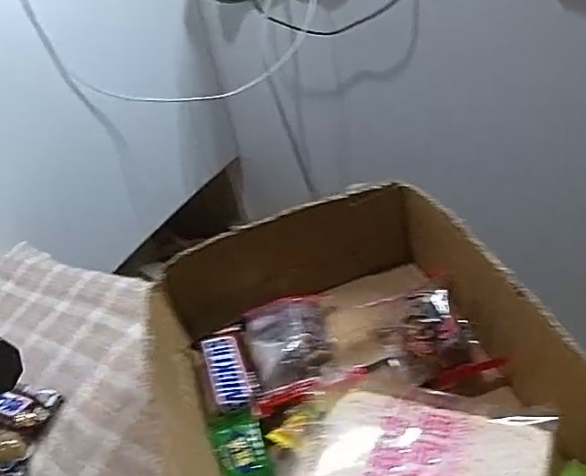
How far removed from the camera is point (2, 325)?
0.435 metres

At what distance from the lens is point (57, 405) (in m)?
0.338

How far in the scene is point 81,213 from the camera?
2.092 ft

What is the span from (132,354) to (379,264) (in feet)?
0.579

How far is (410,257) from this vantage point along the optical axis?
35.7 centimetres

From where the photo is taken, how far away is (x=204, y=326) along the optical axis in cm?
34.5

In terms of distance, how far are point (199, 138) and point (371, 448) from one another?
0.650m

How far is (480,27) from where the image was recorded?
0.545m

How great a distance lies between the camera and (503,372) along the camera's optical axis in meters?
0.266

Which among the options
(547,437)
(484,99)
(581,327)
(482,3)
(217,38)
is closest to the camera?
(547,437)

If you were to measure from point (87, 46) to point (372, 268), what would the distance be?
459 millimetres

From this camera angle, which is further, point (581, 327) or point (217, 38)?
point (217, 38)

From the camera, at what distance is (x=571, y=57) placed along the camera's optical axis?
1.650 ft

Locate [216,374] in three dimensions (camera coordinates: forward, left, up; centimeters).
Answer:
(28.6, 4.2, -7.0)

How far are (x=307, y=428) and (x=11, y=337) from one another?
12.06 inches

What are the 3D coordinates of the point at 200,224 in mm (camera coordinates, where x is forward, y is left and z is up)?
(918, 154, 26)

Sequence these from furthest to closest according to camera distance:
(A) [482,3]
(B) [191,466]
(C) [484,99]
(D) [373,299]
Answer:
(C) [484,99] > (A) [482,3] > (D) [373,299] > (B) [191,466]

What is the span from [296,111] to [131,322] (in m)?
0.452

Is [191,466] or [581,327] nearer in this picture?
[191,466]

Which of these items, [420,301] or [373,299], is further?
[373,299]

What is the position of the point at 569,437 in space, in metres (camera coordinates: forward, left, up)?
(0.211, -0.122, -0.086)

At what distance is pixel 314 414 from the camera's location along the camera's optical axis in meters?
0.241

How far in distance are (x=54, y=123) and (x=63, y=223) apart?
11.6 centimetres
